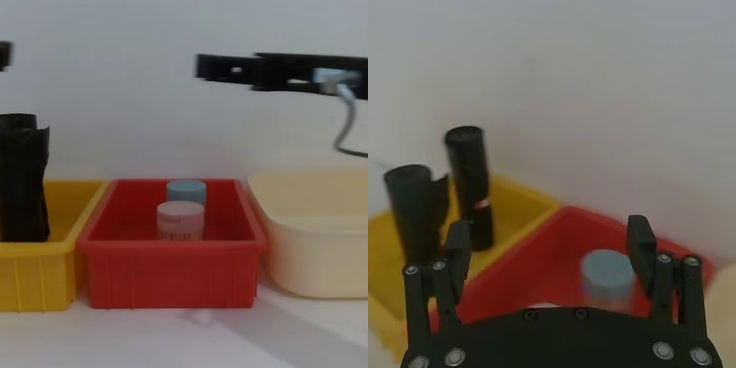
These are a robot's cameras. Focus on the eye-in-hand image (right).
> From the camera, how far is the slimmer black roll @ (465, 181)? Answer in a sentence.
The slimmer black roll @ (465, 181) sits about 17 inches away.
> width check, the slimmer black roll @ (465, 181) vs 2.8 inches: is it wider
no
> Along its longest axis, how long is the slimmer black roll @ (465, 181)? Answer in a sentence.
I'd say 6 inches.
